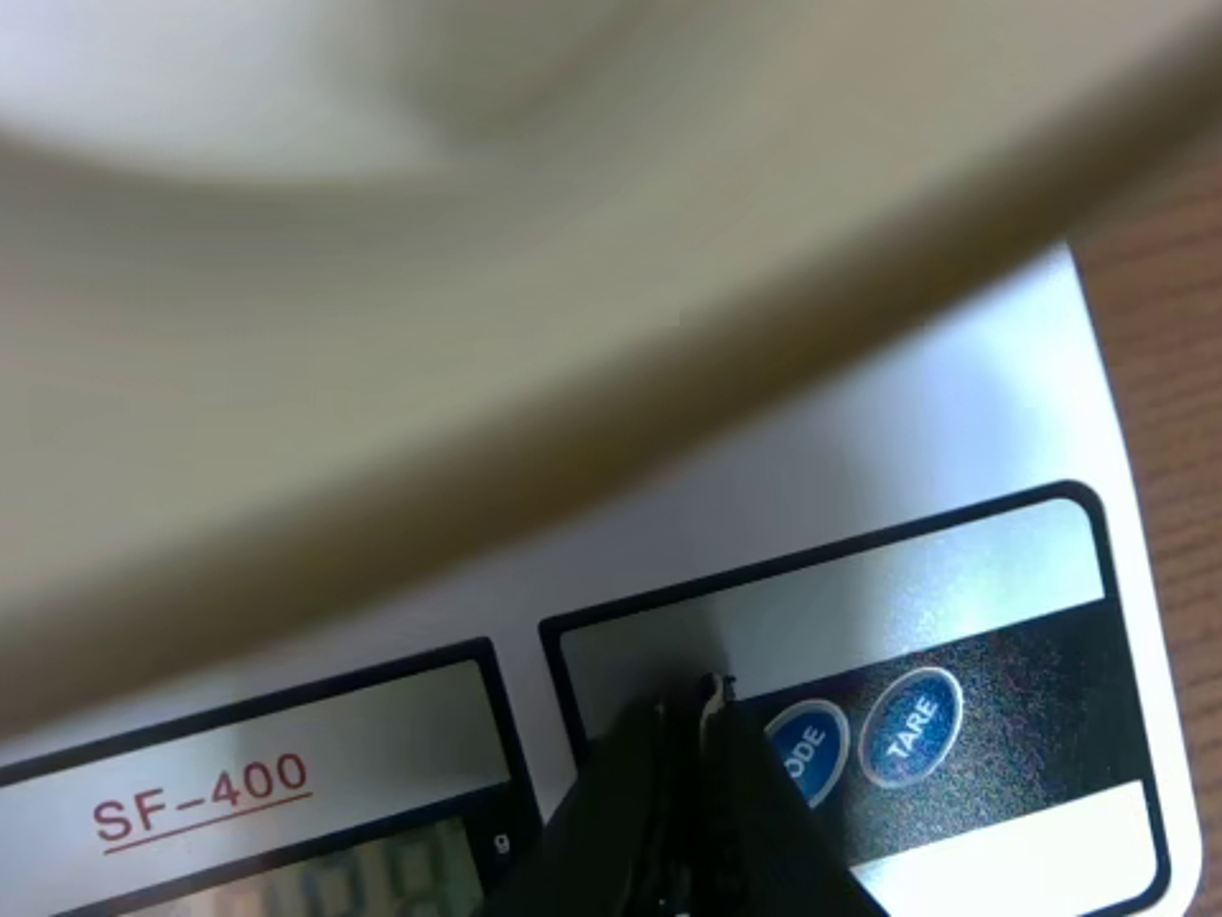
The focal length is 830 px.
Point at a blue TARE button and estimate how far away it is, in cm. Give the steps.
Pixel: (915, 722)
Edges: (882, 787), (940, 670)
Size in the image = sqrt((940 - 882)^2 + (787 - 670)^2) = 131 px
Physical size ≈ 1.6 cm
Distance = focal length * physical size / size in the image = 830 * 1.6 / 131 = 10.1 cm
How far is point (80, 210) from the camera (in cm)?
10.2
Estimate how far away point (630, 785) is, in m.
0.073
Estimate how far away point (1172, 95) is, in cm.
12.5
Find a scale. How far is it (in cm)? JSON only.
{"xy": [879, 559], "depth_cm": 9.7}
